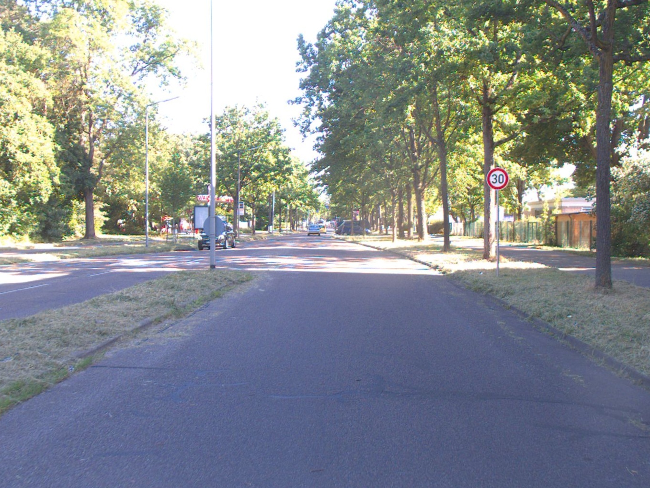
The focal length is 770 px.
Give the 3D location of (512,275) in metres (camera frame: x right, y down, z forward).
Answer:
(4.90, 0.78, 20.57)

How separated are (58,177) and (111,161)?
1257 centimetres

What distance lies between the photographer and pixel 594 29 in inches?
584

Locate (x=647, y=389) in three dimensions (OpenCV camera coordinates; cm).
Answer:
(314, 135, 776)

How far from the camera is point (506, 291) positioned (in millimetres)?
16598

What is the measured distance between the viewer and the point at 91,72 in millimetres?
53321

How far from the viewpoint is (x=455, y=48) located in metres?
23.1

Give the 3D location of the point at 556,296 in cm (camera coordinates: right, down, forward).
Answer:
(421, 89, 1438)

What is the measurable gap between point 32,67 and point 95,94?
4653 millimetres

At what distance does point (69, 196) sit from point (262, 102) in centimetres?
2893

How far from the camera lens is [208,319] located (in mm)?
12153

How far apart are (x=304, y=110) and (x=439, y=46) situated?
26972 millimetres

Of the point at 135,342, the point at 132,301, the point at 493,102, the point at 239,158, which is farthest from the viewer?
the point at 239,158

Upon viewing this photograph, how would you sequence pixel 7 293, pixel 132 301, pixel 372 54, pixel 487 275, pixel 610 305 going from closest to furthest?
pixel 610 305 → pixel 132 301 → pixel 7 293 → pixel 487 275 → pixel 372 54

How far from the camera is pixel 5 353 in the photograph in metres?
8.02

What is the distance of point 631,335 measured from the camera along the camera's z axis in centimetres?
964

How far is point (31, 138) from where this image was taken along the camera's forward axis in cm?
4659

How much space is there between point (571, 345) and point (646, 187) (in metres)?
20.2

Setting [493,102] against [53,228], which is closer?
[493,102]

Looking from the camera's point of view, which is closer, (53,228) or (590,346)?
(590,346)

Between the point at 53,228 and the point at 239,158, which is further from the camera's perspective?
the point at 239,158

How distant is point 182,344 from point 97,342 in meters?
1.04

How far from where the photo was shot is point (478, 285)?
62.6 feet
